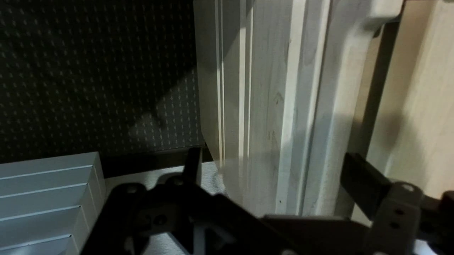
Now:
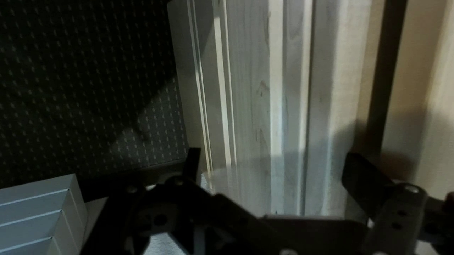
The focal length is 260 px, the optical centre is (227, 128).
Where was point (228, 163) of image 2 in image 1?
[241, 156]
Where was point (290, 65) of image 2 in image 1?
[302, 85]
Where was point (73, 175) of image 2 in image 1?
[97, 153]
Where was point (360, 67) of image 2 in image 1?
[355, 96]
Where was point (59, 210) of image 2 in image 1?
[86, 183]
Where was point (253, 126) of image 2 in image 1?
[267, 127]
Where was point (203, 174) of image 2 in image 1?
[214, 163]
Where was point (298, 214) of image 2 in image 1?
[298, 204]
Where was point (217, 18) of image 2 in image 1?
[243, 28]
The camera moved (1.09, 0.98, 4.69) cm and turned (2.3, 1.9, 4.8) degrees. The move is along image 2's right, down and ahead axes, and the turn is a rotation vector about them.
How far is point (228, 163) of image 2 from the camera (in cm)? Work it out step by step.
Same point in image 1: (241, 156)
Lens distortion: small
Without the rotation = (241, 156) rotated by (-2.3, -1.9, -4.8) degrees = (235, 166)
Disparity in x = 235 − 228 = 7 px, too small to triangulate
Estimated depth ≈ 38.2 cm
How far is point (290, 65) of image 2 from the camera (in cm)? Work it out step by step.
Same point in image 1: (302, 85)
Lens distortion: small
Without the rotation = (302, 85) rotated by (-2.3, -1.9, -4.8) degrees = (289, 90)
Disparity in y = 90 − 65 = 25 px
Pixels from centre = 90 − 128 = -38 px
Depth = (focal length × move down − pixels from centre × move ahead) ÷ disparity = (260 × 0.98 − (-38) × 4.69) ÷ 25 = (254.8 − (-178.22)) ÷ 25 = 433.02 ÷ 25 = 17.3 cm
